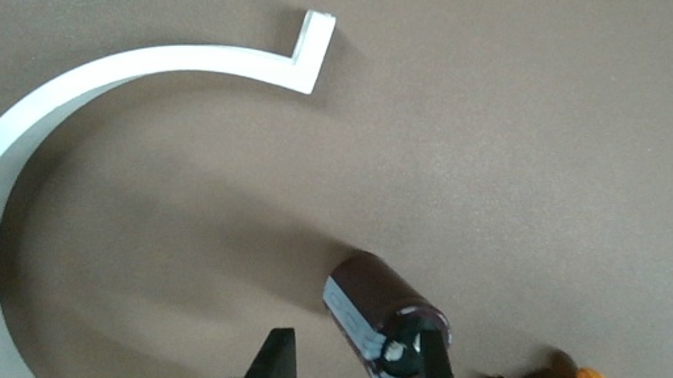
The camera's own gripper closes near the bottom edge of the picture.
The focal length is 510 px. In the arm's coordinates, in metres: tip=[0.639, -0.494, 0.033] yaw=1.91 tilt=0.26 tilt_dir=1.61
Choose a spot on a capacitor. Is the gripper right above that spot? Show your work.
Capacitor: pixel (381, 315)
Where the gripper would land: (337, 327)
Error right in the image ≈ 0.008 m
Error up in the image ≈ 0.023 m
Image right, in the arm's axes = (cos(yaw), sin(yaw)) = (cos(1.91), sin(1.91)) = (-0.333, 0.943)
Image up, in the arm's axes = (-sin(yaw), cos(yaw)) = (-0.943, -0.333)
Move = error right × image right + error up × image up = 0.008 × (-0.333, 0.943) + 0.023 × (-0.943, -0.333) = (-0.024, 0.000) m
Goal = tip + move = (0.639, -0.494) + (-0.024, 0.000) = (0.615, -0.494) m
Distance to move = √((-0.024)² + 0.000²) = 0.024 m
Lined up (within 0.02 m)? 0.024 ≥ 0.02, so no
